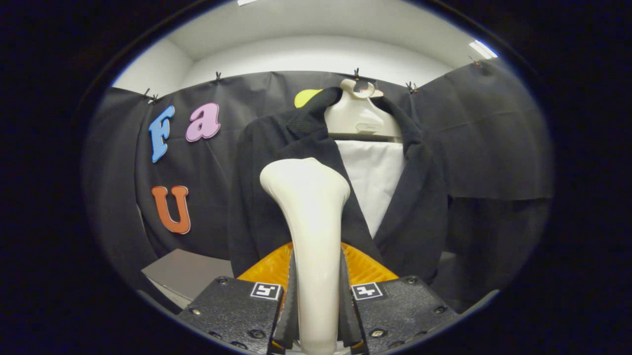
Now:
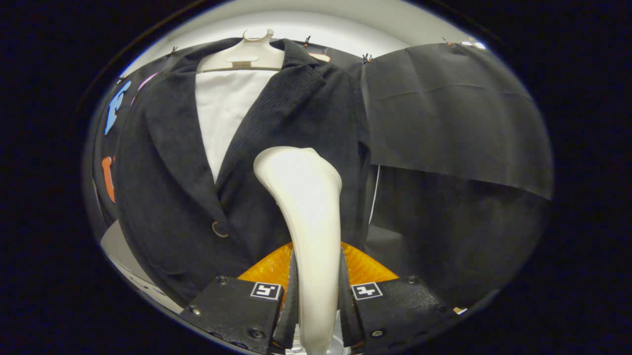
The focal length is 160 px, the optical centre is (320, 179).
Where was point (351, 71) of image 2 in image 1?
[402, 104]
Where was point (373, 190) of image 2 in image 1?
hidden
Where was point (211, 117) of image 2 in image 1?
[365, 187]
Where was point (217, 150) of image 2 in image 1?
[376, 213]
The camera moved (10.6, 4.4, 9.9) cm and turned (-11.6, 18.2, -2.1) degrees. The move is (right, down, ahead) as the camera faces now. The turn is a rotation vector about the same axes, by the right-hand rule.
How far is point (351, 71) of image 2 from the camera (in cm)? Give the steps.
In image 1: (402, 104)
Lens distortion: too large to triangulate
Estimated depth: about 64.8 cm
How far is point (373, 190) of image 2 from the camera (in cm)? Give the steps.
In image 1: hidden, so can't triangulate
Estimated depth: about 81.4 cm
